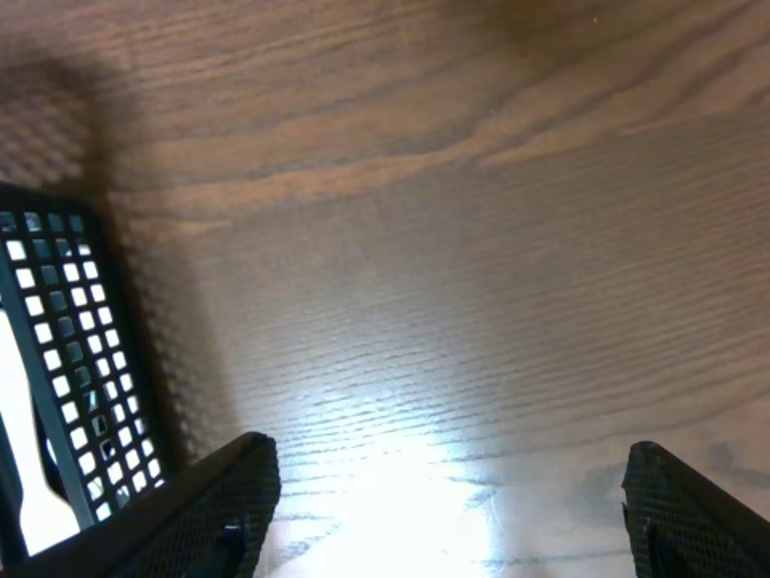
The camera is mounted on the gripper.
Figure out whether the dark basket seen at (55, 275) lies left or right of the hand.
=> Left
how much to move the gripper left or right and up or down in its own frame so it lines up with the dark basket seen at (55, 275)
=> 7 inches to the left, 1 inch down
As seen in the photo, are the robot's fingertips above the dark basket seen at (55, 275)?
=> No
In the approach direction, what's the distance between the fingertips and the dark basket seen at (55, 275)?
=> 6 inches
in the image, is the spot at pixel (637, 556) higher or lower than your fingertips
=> Lower
